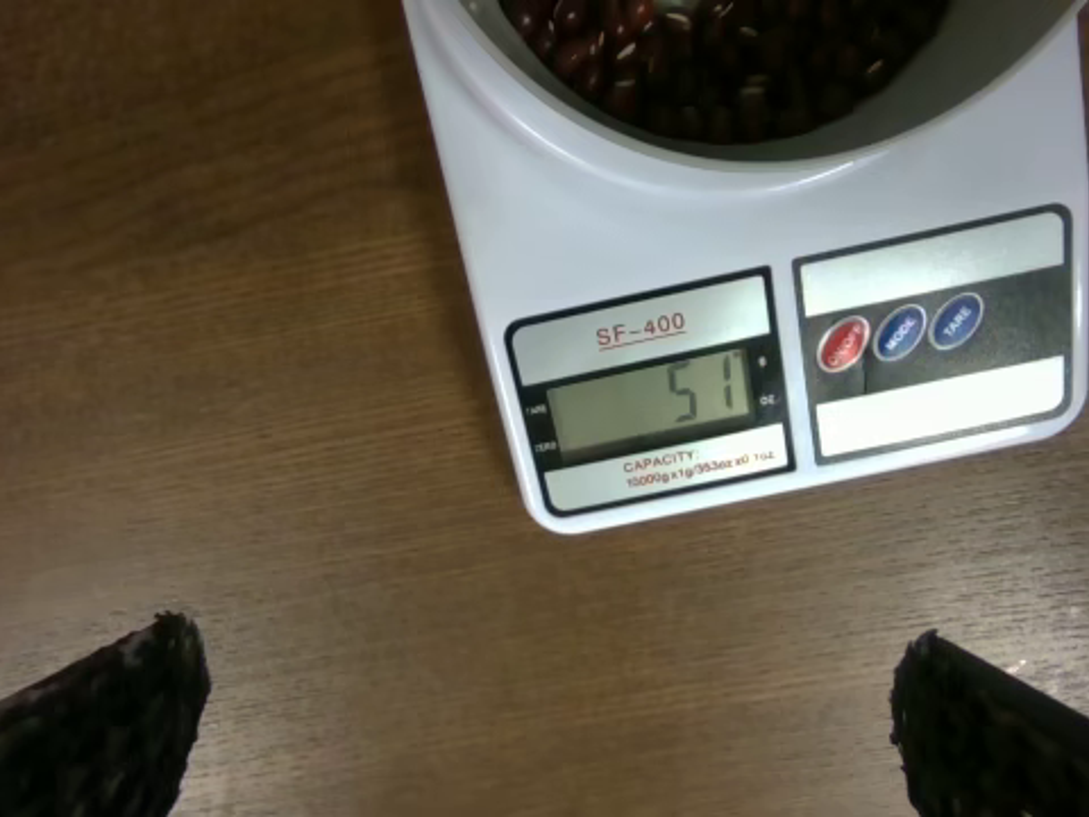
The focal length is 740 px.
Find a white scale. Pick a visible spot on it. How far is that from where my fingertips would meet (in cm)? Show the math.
Where the fingertips would meet: pixel (557, 671), depth ≈ 9.5 cm
White scale: pixel (797, 330), depth ≈ 18.8 cm
Forward = object depth - fingertip depth = 18.8 - 9.5 = 9.3 cm
Right of the fingertips ≈ 6.0 cm
Down from the fingertips ≈ -5.4 cm
Distance = √(forward² + right² + down²) = √(9.3² + 6.0² + (-5.4)²) = 12.3 cm
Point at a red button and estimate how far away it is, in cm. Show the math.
Location: (847, 339)
Edge pixels: (821, 368), (866, 323)
Size in pixels = √((866 - 821)² + (368 - 323)²) = 64 px
Physical size ≈ 1.6 cm
Distance from the camera = focal length · physical size / size in pixels = 740 · 1.6 / 64 = 18.5 cm
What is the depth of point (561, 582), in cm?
22.3
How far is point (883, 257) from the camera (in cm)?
18.2
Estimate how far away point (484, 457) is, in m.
0.216
